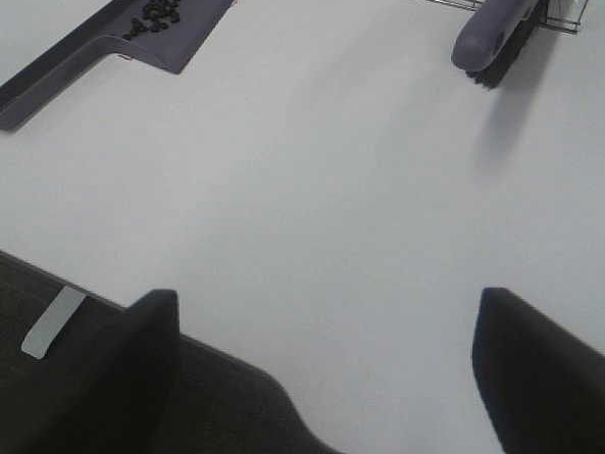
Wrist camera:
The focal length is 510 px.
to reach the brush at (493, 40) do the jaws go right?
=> Yes.
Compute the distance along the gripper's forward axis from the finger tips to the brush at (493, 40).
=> 25.7 cm.
